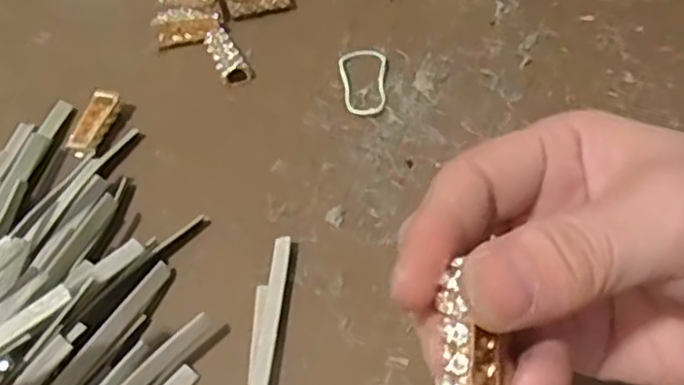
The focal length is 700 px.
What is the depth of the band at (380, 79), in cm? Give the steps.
Edges: (362, 49), (362, 116)
True size ≈ 3.5 cm
Apparent size = 116 − 49 = 67 px
Distance from the camera = focal length × true size ÷ apparent size = 700 × 3.5 ÷ 67 = 36.6 cm
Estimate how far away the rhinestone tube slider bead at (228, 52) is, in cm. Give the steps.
Edges: (212, 29), (240, 82)
True size ≈ 3.2 cm
Apparent size = √((240 − 212)² + (82 − 29)²) = 60 px
Distance from the camera = focal length × true size ÷ apparent size = 700 × 3.2 ÷ 60 = 37.3 cm
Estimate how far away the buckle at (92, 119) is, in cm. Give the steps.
Edges: (113, 91), (76, 157)
True size ≈ 3.7 cm
Apparent size = √((113 − 76)² + (157 − 91)²) = 76 px
Distance from the camera = focal length × true size ÷ apparent size = 700 × 3.7 ÷ 76 = 34.1 cm
